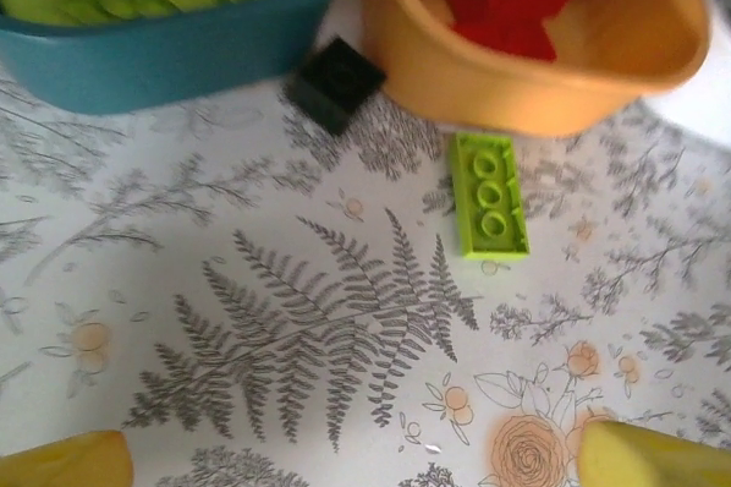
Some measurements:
the loose green brick lateral offset from jaws - Right by 2.7 in
fingertip plane to the loose green brick - 6.0 in
